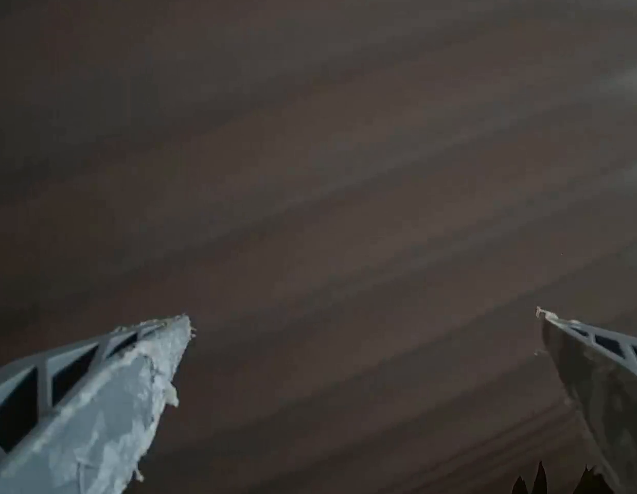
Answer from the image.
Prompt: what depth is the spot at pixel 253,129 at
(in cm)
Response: The spot at pixel 253,129 sits about 85.0cm away.

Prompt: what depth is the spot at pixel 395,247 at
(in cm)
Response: The spot at pixel 395,247 sits about 96.1cm away.

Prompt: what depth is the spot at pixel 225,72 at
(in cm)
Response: The spot at pixel 225,72 sits about 79.7cm away.

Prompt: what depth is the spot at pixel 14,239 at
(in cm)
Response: The spot at pixel 14,239 sits about 83.8cm away.

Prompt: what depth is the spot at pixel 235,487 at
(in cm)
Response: The spot at pixel 235,487 sits about 112.0cm away.

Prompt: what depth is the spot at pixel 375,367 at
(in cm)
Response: The spot at pixel 375,367 sits about 106.7cm away.

